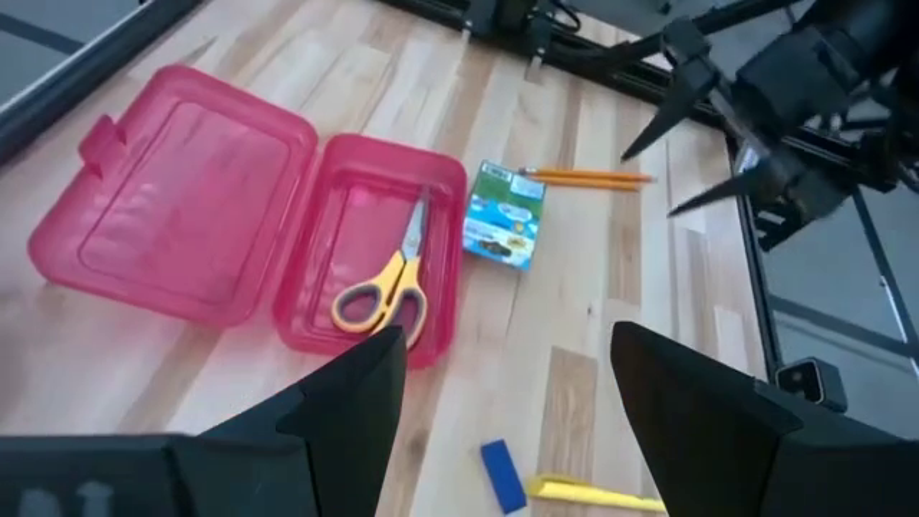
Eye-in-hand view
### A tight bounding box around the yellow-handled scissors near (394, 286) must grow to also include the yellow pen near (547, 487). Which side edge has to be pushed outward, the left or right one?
Right.

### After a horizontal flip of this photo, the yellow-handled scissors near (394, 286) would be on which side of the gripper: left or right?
Right.

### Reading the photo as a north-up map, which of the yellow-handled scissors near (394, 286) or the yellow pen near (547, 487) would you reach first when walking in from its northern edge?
The yellow-handled scissors.

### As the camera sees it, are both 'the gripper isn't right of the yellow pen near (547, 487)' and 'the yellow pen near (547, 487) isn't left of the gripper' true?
Yes.

